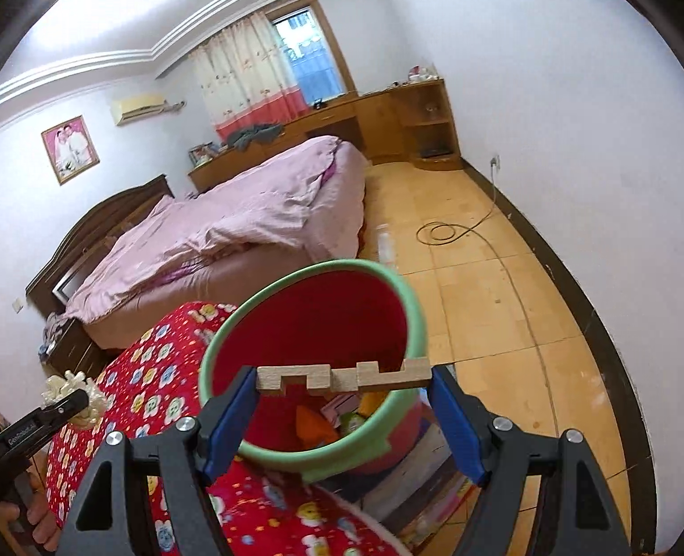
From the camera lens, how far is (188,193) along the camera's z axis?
10.095 ft

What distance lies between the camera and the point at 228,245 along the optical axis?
847 mm

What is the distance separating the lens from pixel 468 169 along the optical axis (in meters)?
1.896

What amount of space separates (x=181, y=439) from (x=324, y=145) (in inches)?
74.45

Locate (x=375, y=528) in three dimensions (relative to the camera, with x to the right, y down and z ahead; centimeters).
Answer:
(4.1, 30.0, 22.6)

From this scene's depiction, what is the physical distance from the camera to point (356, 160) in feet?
6.397

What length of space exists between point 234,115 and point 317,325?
141.46 inches

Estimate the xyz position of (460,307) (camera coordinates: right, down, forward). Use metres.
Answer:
(0.446, 0.106, 0.966)

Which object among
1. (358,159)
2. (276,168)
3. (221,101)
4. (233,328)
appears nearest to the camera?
(233,328)

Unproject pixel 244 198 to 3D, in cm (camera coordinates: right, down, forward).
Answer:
(-47.6, -39.6, 125.2)

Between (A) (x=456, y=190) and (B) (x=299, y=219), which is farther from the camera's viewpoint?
(A) (x=456, y=190)

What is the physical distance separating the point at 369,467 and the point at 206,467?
0.359m

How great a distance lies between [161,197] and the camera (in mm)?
2527

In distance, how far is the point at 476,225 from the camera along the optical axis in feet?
4.444

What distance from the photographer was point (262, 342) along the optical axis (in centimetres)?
35.8

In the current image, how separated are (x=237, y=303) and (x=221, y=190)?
148.5 cm

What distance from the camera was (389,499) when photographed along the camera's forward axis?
30.4 centimetres

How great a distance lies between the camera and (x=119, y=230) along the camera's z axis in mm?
1955

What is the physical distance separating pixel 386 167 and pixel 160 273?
233.9 cm

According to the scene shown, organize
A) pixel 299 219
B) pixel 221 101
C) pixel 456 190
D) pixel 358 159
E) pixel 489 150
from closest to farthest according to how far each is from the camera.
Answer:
1. pixel 299 219
2. pixel 489 150
3. pixel 456 190
4. pixel 358 159
5. pixel 221 101

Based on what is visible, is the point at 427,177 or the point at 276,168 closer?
the point at 276,168

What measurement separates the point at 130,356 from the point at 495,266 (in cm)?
128.3
